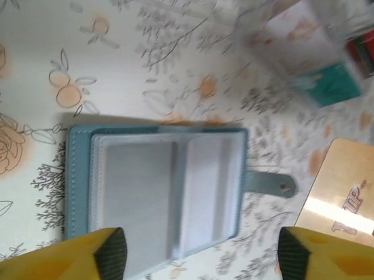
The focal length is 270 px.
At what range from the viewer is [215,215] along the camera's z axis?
0.713 feet

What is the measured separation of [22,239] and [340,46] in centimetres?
29.6

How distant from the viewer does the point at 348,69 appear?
26.3 cm

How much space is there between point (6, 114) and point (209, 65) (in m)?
0.137

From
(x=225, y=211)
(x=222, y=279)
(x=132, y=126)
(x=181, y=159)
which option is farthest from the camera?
(x=222, y=279)

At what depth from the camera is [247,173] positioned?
248 millimetres

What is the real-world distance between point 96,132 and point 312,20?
0.627 ft

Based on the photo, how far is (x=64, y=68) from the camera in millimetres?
137

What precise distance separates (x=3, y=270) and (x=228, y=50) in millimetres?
202

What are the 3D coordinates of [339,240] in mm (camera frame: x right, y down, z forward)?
(44, 29, 75)

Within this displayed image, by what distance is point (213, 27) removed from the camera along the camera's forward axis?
20.3cm

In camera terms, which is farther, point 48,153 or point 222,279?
point 222,279

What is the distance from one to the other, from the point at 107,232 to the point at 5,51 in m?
0.096

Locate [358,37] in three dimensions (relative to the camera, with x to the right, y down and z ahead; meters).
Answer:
(0.167, -0.100, 0.252)

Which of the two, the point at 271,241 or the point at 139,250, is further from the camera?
the point at 271,241

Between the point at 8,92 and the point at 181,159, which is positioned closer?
the point at 8,92

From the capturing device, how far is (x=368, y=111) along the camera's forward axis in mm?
514

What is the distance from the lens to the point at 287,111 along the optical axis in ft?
0.970

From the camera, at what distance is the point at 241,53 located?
228mm

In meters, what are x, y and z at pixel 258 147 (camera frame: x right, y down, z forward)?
(0.073, 0.008, 0.266)

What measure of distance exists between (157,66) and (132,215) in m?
0.096

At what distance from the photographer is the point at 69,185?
13.6 centimetres

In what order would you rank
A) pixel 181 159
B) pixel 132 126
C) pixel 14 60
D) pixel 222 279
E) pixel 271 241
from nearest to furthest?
pixel 14 60, pixel 132 126, pixel 181 159, pixel 222 279, pixel 271 241
